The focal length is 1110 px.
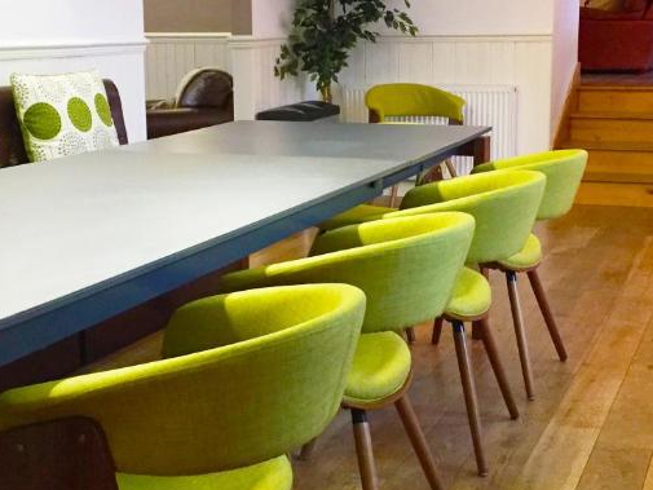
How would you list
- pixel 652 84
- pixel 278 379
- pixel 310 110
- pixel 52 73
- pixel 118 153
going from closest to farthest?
pixel 278 379, pixel 118 153, pixel 52 73, pixel 310 110, pixel 652 84

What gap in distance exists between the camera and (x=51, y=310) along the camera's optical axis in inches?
64.4

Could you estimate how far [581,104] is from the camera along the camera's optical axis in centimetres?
790

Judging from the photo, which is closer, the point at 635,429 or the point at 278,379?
the point at 278,379

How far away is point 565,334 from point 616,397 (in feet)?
2.37

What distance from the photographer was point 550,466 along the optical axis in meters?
2.94

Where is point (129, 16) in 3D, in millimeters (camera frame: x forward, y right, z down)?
(5576, -988, -1152)

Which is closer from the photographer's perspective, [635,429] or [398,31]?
[635,429]

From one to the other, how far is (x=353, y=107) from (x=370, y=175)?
474 cm

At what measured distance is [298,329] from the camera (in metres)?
1.49

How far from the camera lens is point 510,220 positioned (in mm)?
2815

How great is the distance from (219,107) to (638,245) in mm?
3083

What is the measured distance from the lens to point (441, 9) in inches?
284

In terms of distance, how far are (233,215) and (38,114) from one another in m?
2.31

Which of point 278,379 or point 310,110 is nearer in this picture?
point 278,379

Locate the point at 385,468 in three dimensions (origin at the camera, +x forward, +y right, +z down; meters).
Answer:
(2.92, 0.16, 0.59)

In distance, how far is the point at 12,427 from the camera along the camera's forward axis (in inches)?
61.5

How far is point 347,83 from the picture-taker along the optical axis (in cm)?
760

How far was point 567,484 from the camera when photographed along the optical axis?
111 inches

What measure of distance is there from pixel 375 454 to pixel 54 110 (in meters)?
2.15

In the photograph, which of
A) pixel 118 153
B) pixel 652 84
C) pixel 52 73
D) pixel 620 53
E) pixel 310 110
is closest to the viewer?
pixel 118 153

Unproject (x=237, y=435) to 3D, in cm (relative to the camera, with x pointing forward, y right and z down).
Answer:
(149, -12, 25)

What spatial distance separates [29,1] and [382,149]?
213cm
